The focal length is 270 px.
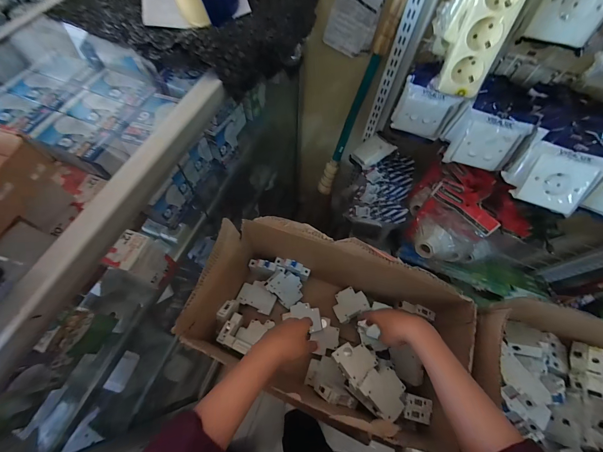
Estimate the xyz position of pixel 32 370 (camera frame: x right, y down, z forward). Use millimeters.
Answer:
(-368, 197, 367)

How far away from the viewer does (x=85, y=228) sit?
0.992 ft

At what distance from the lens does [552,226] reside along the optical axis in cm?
83.8

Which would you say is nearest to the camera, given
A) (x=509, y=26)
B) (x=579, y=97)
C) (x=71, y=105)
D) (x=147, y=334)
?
(x=509, y=26)

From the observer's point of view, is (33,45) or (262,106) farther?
(262,106)

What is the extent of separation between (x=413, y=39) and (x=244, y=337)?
742mm

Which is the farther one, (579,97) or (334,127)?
(334,127)

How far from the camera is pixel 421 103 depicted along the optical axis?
1.826 ft

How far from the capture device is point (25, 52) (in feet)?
1.61

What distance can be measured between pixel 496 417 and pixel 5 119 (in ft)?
2.69

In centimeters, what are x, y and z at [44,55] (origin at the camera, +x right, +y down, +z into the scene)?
(-47.8, -31.8, 49.9)

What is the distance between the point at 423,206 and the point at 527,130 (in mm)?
280

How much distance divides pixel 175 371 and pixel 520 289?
4.414ft

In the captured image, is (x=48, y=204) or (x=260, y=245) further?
(x=260, y=245)

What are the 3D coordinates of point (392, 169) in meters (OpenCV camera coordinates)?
(0.269, -0.167, 0.797)

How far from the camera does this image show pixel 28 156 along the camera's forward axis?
297 mm

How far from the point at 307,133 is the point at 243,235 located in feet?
2.04

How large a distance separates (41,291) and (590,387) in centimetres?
78.8

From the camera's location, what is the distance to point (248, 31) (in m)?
0.44

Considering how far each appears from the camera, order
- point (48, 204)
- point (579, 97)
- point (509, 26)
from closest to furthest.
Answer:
point (509, 26) → point (48, 204) → point (579, 97)

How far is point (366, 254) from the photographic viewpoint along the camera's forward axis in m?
0.46

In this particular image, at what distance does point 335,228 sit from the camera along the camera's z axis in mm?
1278

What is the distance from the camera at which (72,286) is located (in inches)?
11.93
